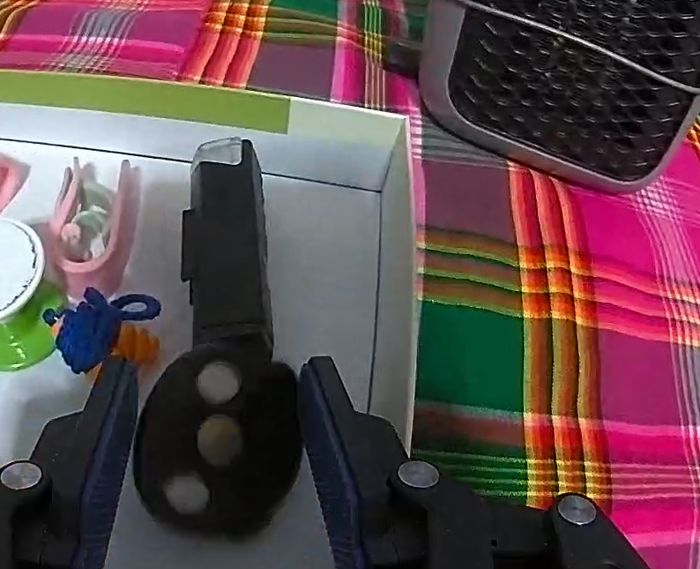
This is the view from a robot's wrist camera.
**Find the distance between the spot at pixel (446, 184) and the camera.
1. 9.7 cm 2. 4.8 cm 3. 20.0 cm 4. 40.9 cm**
3

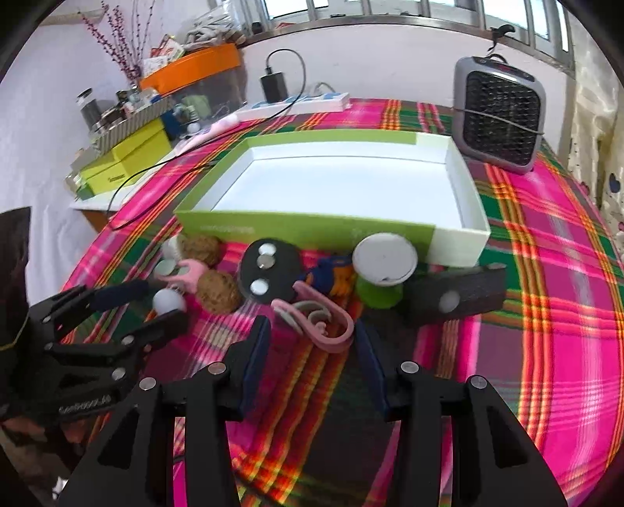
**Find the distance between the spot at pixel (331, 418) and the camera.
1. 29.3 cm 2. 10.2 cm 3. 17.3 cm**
2

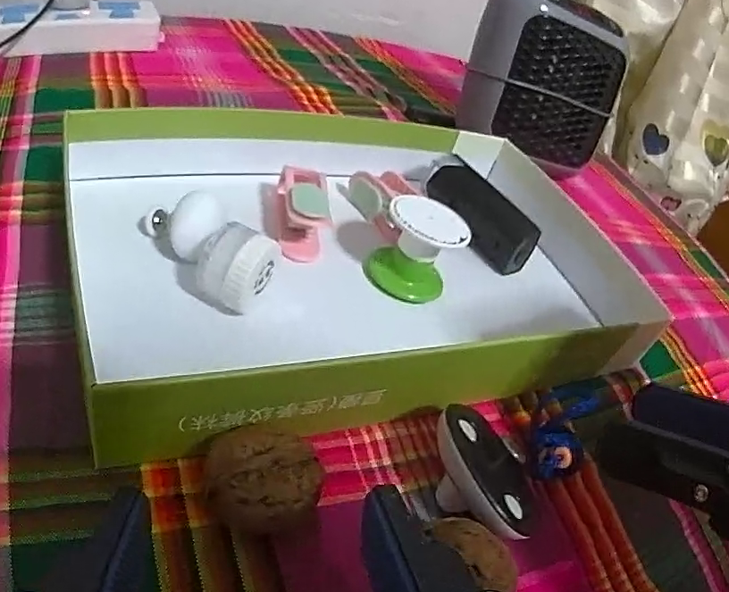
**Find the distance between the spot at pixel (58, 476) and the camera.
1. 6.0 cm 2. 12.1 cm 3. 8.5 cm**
2

